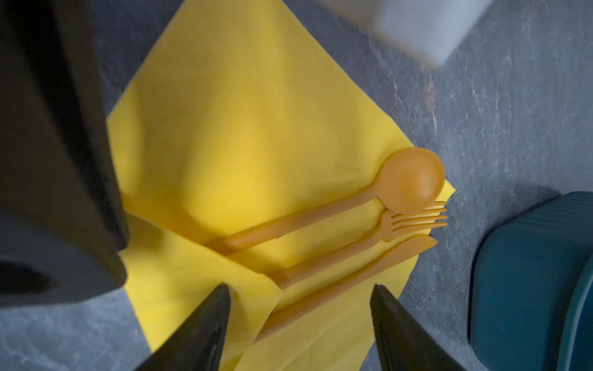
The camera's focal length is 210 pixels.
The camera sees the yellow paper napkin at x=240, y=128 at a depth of 9.9 cm.
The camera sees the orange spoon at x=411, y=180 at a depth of 13.0 cm.
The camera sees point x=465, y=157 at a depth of 17.3 cm.
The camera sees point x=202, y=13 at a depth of 8.8 cm.
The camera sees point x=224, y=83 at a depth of 9.4 cm.
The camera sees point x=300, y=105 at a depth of 11.0 cm.
